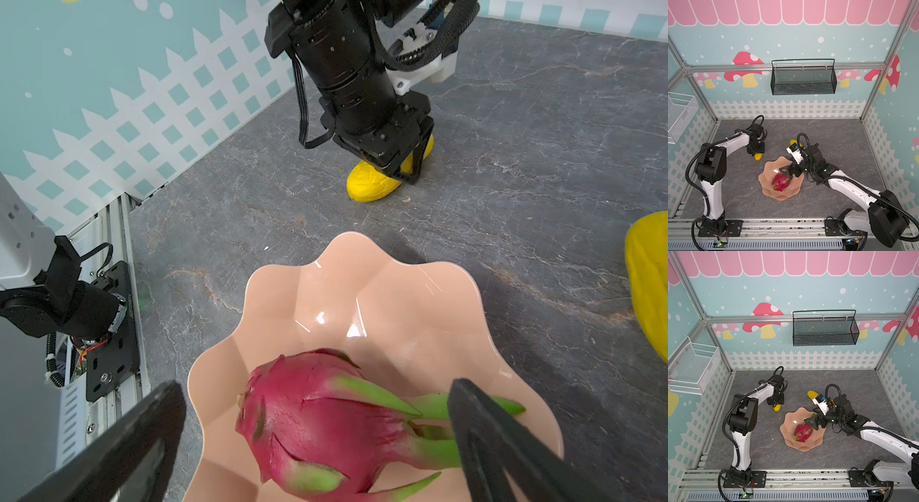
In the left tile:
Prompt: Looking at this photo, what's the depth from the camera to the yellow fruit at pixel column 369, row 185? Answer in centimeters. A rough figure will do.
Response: roughly 34 centimeters

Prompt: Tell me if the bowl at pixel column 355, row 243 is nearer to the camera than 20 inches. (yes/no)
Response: yes

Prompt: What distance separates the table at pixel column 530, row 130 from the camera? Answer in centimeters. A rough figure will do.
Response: roughly 34 centimeters

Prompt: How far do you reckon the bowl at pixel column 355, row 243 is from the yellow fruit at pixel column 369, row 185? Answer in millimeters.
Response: roughly 108 millimeters

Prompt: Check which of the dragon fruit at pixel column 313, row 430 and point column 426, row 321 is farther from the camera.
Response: point column 426, row 321

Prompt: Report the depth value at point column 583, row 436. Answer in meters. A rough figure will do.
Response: roughly 0.21 meters

